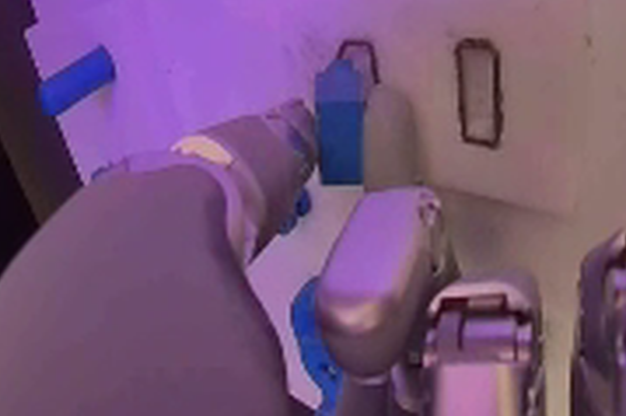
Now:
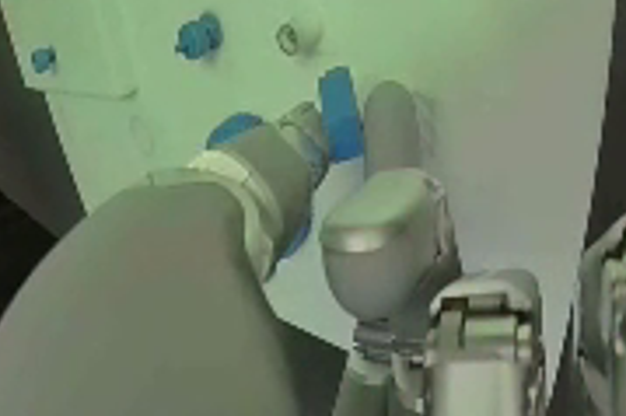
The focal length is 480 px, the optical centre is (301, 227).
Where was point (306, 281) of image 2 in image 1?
out of view
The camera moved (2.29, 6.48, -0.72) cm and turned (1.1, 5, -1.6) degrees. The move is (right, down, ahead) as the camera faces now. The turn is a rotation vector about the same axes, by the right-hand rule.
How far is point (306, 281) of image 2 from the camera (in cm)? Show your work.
Match in image 1: out of view, so can't triangulate
Depth by eye ≈ 24.2 cm
